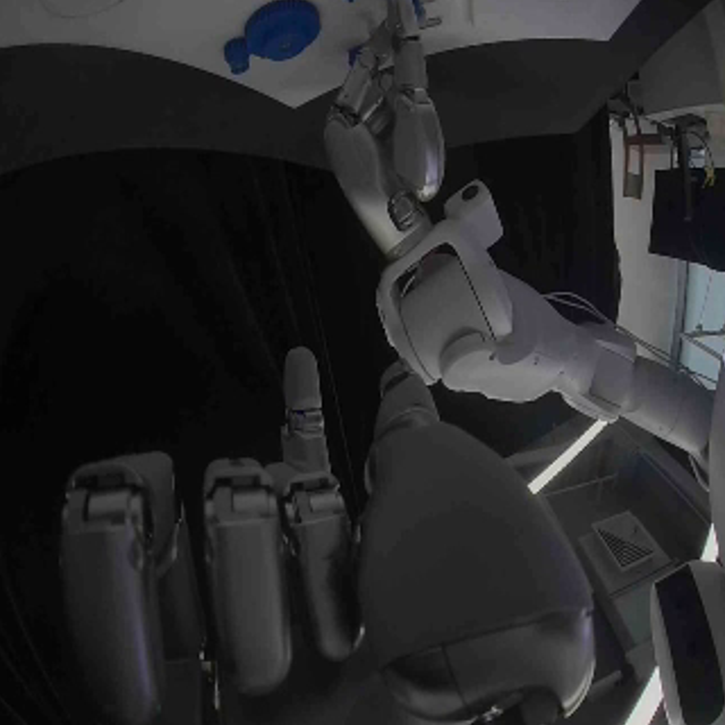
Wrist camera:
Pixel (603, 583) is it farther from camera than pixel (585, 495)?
no
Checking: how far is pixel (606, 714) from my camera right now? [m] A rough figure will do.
Looking through the camera, pixel (606, 714) is about 1.1 m away.
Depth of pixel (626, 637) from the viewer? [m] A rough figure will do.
The z-distance from the camera to pixel (626, 637) is 1.4 m.
